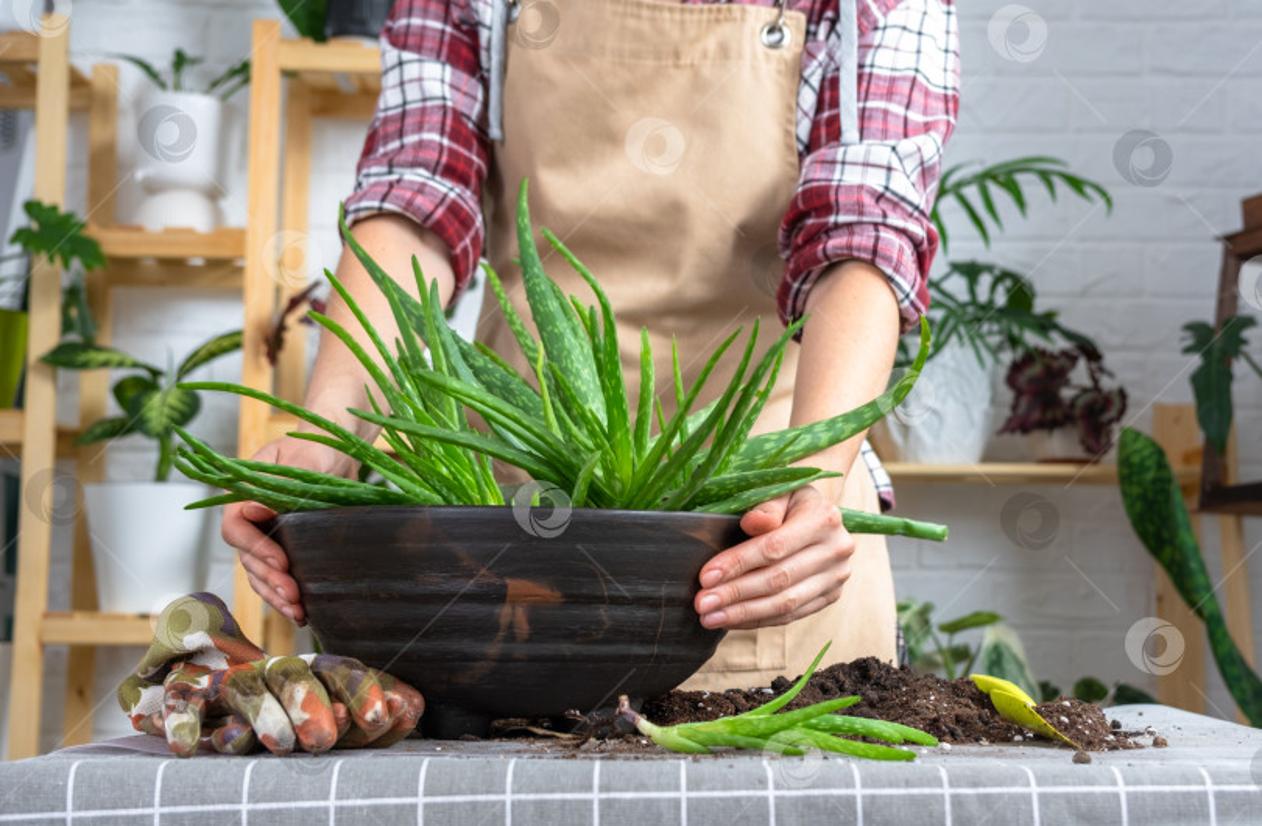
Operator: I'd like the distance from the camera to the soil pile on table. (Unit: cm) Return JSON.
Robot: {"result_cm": 119.0}
